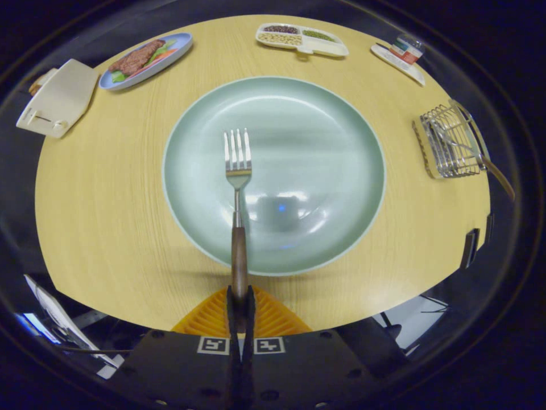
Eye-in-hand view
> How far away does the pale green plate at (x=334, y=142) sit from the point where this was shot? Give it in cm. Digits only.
16.6
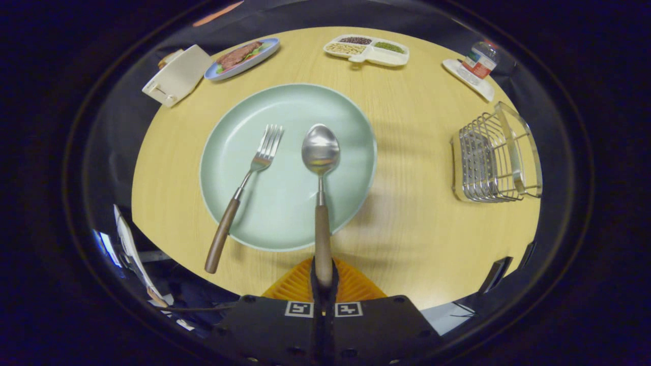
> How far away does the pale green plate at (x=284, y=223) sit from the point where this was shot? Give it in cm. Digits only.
16.1
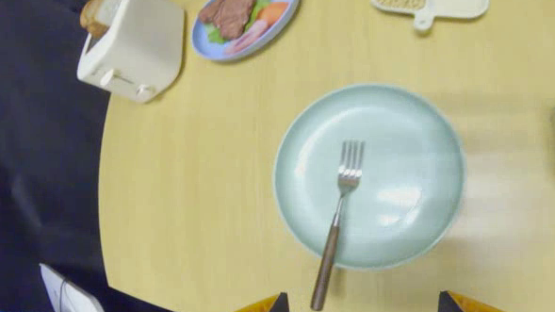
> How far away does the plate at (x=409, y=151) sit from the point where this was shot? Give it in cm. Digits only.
28.8
